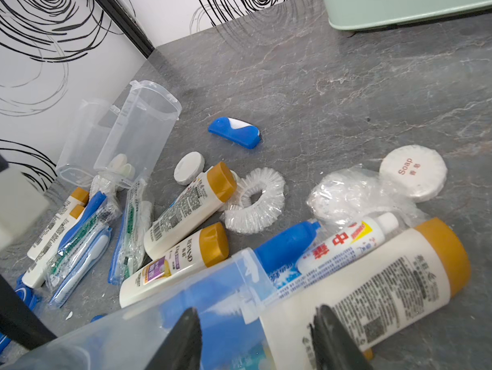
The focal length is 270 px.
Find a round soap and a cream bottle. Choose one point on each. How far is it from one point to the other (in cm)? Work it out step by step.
Round soap: at (414, 165), depth ≈ 20.7 cm
Cream bottle: at (208, 192), depth ≈ 27.4 cm
Gap in the image plane ≈ 17.0 cm
Depth gap = 27.4 − 20.7 = 6.7 cm
Straight-line distance = √(gap in the image plane² + depth gap²) = √(17.0² + 6.7²) = 18.3 cm
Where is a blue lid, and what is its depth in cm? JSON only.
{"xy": [284, 248], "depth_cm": 19.0}
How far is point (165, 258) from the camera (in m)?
0.266
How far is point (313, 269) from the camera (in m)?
0.168
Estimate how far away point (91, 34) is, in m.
0.726
